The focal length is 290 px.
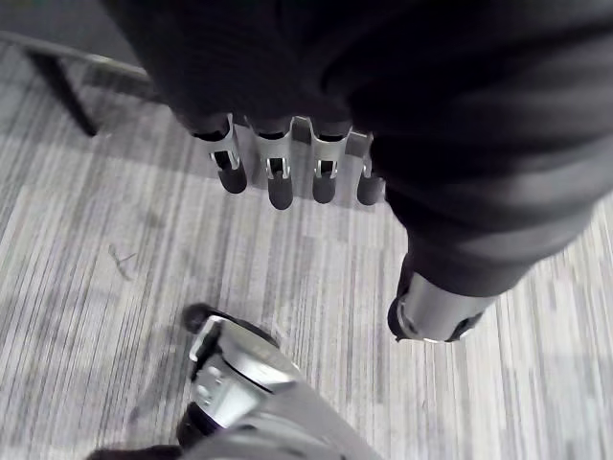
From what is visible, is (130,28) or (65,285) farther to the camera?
(65,285)

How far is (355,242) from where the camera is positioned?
680 mm

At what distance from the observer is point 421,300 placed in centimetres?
10.5

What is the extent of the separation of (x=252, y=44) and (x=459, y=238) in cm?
6.2

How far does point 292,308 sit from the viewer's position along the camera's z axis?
0.614 m

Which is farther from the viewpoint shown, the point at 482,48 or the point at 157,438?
the point at 157,438

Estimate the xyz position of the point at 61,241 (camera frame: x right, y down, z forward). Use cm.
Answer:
(-47.9, 0.5, 54.0)

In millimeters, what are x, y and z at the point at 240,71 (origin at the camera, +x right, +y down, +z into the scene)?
(-19, -42, 72)

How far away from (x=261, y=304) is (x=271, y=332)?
0.060 meters

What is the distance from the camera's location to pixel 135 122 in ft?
2.000

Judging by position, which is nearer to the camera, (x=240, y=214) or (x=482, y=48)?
(x=482, y=48)

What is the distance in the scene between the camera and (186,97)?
0.086 m

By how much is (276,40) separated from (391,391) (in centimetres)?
71.5

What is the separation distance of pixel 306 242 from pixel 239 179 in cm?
47.7

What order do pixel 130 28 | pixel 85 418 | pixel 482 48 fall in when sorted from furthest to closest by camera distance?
pixel 85 418 → pixel 130 28 → pixel 482 48

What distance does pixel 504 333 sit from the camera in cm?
75.2

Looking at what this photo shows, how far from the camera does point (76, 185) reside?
56.2 centimetres

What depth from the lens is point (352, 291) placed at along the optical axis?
65.5 centimetres

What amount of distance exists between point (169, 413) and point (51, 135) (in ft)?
1.920

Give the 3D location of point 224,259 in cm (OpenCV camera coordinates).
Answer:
(-19.0, 4.1, 60.1)

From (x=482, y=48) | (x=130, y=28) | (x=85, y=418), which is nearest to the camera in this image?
(x=482, y=48)

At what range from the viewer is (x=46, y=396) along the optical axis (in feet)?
1.619

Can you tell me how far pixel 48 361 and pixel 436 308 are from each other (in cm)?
68.2
